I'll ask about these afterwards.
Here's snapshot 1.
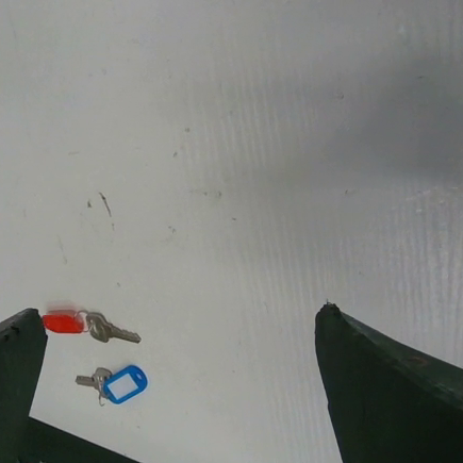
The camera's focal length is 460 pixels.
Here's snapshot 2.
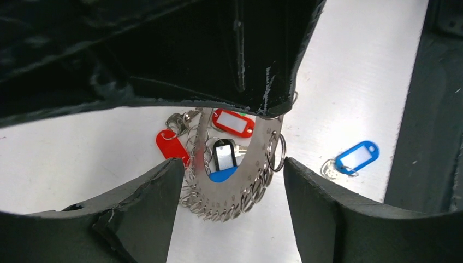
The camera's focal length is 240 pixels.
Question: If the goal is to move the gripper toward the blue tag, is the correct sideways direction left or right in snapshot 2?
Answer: Right.

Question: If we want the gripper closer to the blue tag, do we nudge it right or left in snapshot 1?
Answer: Left.

